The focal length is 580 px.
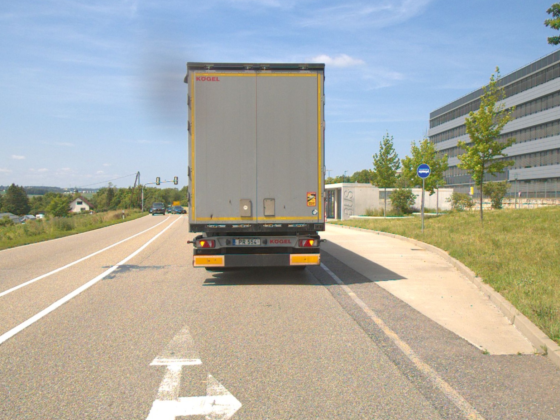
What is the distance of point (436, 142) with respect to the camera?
115 ft

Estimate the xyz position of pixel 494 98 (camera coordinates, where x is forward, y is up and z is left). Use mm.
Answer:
(25319, 4662, -9409)

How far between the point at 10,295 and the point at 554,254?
11.0 meters

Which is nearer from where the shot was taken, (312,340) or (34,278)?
(312,340)

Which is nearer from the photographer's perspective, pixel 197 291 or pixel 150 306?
pixel 150 306

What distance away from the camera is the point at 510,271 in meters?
10.9

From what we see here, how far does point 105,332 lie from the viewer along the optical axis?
22.5 feet

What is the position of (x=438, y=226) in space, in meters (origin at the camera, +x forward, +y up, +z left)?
(26.28, -0.73, -7.17)

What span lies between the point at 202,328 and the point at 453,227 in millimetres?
20050

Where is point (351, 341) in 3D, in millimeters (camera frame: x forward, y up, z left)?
(6470, -1397, -801)

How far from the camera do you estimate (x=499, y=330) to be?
23.1 ft

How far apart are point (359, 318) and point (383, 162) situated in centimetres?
3661

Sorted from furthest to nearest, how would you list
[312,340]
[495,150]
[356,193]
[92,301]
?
[356,193] > [495,150] > [92,301] > [312,340]

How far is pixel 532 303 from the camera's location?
7.79m

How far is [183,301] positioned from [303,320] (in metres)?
2.36

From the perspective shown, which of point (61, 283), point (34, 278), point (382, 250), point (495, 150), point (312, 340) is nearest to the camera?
point (312, 340)

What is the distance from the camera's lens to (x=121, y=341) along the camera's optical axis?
6539 millimetres

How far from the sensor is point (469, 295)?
9747 mm

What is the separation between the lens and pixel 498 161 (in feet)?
86.6

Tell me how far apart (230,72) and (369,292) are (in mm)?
4454

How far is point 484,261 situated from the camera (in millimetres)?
12930

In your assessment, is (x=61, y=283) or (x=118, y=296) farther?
(x=61, y=283)

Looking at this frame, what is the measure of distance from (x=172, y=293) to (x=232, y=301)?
3.98ft
